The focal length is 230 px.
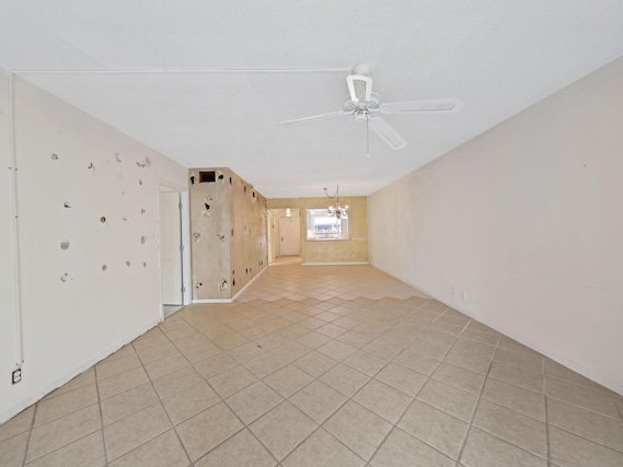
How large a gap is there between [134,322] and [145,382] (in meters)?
1.03

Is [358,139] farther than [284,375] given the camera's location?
Yes

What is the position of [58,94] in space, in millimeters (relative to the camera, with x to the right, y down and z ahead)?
(-2095, -1148, 1777)

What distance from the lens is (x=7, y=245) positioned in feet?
4.80

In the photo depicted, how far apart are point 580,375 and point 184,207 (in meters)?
5.05

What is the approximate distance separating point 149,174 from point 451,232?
14.5 ft

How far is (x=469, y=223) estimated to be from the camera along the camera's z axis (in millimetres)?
3279

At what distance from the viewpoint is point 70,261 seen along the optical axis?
189 centimetres

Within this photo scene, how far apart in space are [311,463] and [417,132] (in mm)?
3154

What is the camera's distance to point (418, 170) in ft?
14.8

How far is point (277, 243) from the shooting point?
1080 cm

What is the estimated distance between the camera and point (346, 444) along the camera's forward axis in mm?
1376

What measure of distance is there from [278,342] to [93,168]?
261cm

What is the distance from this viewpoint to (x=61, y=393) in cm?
173

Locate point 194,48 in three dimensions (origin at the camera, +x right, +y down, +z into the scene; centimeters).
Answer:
(-73, -114, 137)

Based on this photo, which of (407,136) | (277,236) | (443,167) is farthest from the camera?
(277,236)

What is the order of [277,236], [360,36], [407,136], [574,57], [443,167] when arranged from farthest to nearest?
[277,236]
[443,167]
[407,136]
[574,57]
[360,36]

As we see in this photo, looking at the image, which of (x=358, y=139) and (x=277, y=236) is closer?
(x=358, y=139)

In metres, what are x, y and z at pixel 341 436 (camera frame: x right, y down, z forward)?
(0.17, 1.25, 1.43)

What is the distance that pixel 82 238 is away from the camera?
6.56 feet

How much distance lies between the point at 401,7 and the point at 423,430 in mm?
2437

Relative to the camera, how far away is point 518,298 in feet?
8.63

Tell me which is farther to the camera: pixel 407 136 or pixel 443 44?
pixel 407 136
